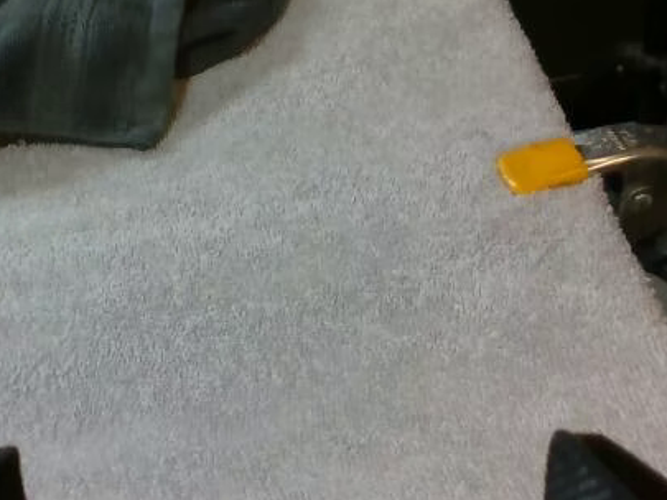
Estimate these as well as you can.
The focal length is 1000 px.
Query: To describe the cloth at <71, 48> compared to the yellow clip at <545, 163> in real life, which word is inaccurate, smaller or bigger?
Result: smaller
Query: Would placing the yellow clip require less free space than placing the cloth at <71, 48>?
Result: yes
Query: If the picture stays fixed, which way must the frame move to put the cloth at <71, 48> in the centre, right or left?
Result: left
